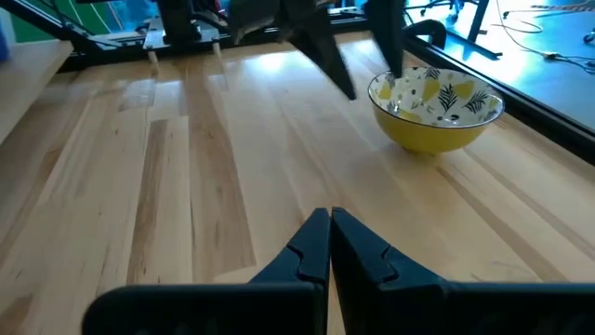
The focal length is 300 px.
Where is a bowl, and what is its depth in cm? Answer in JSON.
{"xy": [437, 105], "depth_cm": 32.8}
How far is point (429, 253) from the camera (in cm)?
21.7
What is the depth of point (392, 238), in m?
0.228
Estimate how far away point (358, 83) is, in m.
0.426
